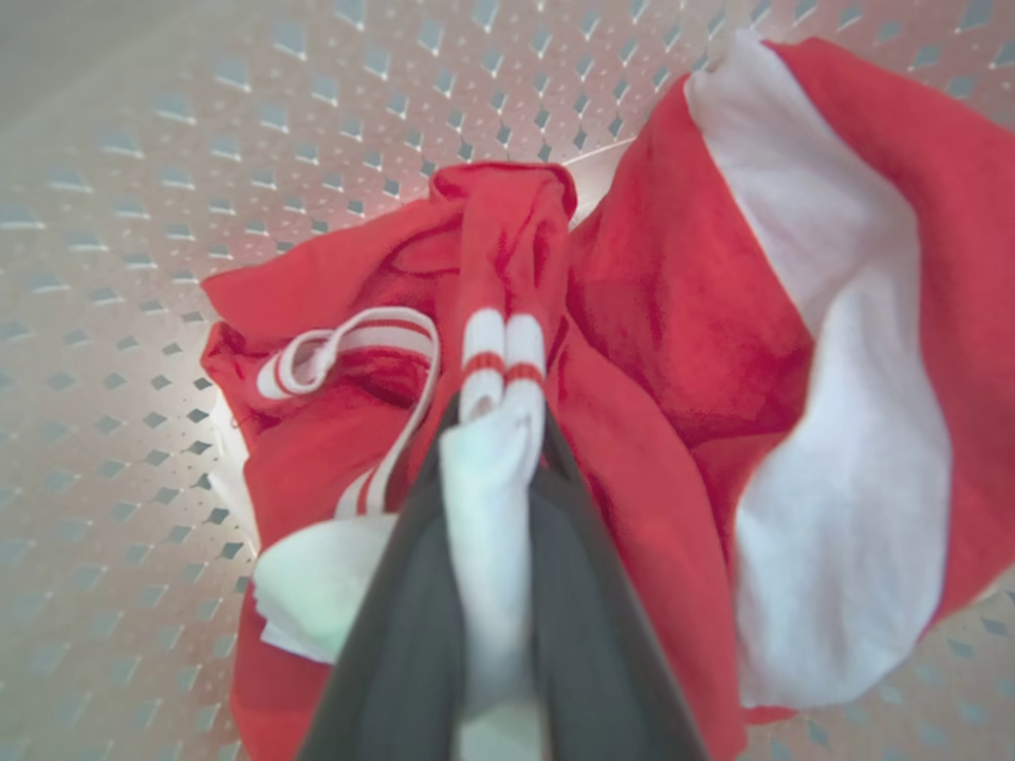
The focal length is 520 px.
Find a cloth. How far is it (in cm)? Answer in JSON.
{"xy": [822, 302], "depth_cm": 10.5}
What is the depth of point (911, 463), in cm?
9.3
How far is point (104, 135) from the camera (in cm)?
8.8
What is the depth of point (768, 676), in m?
0.107
